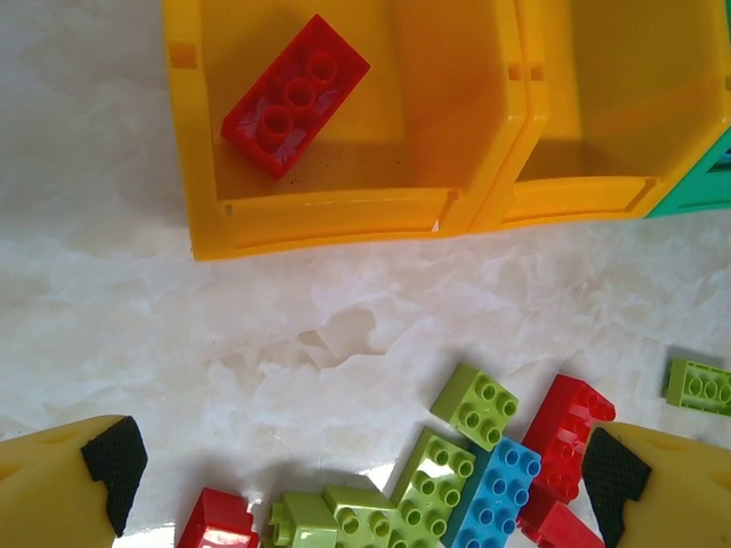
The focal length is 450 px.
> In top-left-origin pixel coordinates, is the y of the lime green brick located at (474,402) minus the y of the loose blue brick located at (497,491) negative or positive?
negative
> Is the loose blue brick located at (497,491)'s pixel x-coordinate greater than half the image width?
yes
